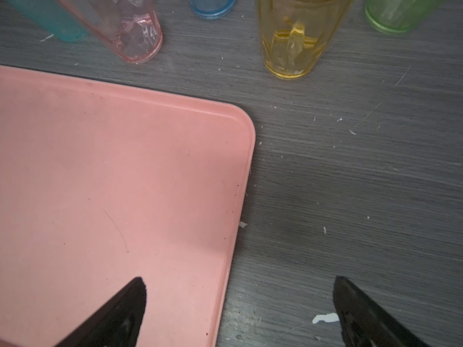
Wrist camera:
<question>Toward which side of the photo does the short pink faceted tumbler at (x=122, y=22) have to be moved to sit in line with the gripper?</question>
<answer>Right.</answer>
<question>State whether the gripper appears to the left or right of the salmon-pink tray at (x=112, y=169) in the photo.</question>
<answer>Right.</answer>
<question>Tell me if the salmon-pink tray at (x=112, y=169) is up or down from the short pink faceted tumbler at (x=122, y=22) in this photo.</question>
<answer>Down.</answer>
